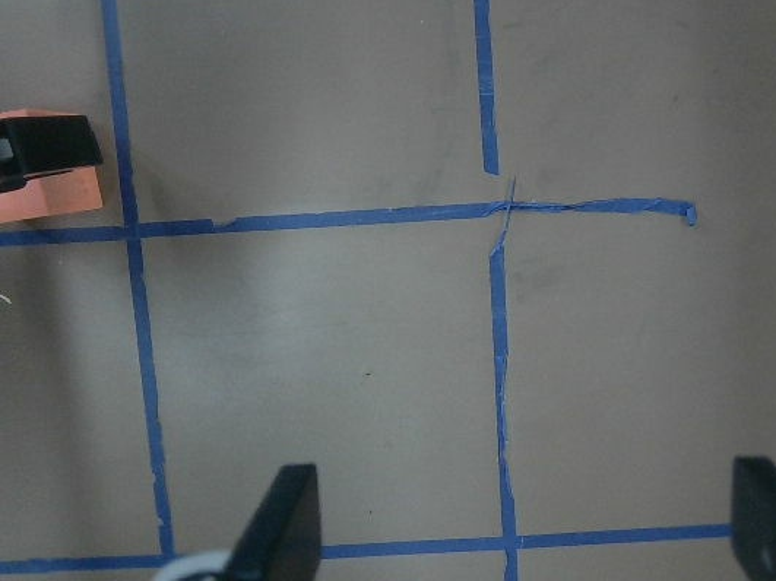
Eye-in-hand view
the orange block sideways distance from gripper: 262 millimetres left.
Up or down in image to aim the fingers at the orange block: Up.
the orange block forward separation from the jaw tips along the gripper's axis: 261 millimetres.
